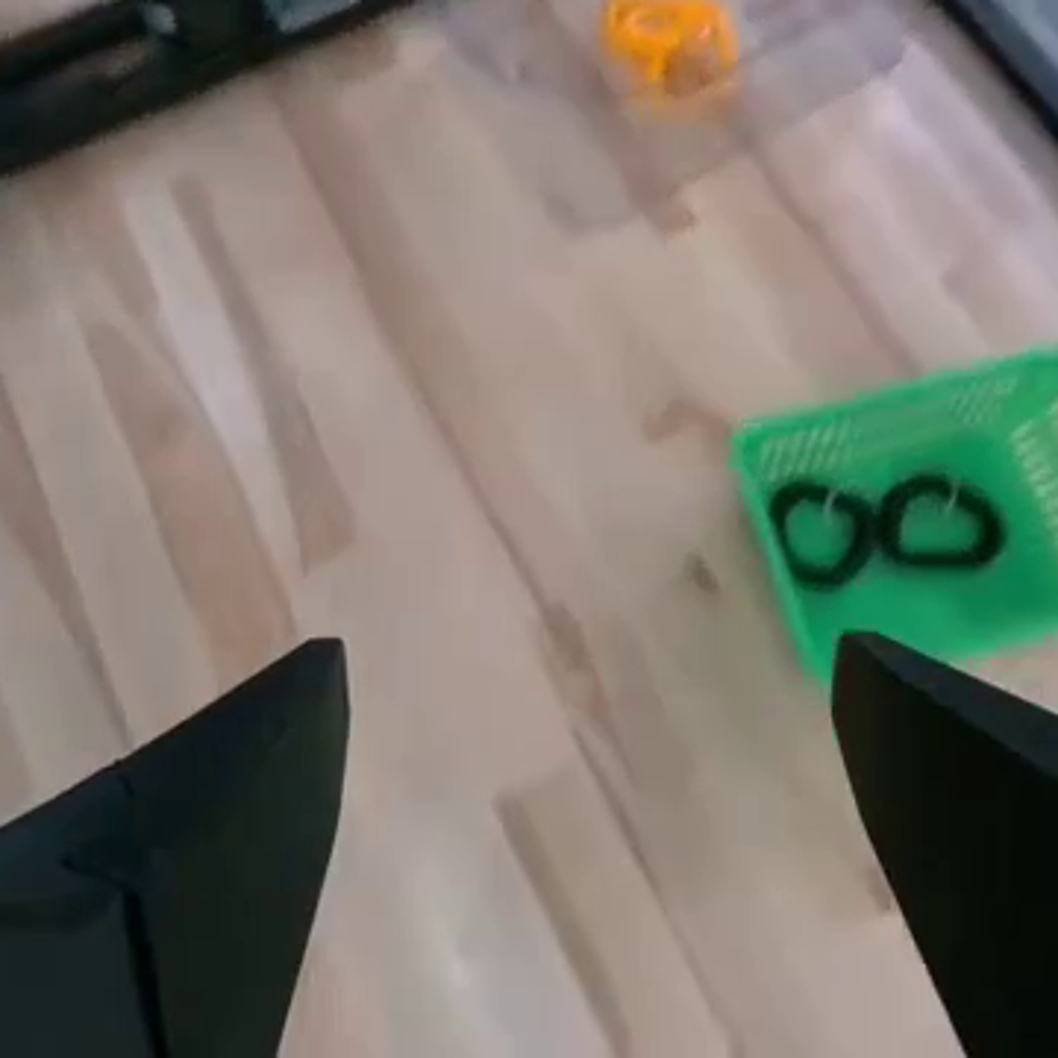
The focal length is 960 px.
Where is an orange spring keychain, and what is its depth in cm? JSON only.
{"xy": [653, 48], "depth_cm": 51.7}
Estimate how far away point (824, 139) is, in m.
0.504
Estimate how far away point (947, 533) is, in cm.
43.0
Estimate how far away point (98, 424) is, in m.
0.470
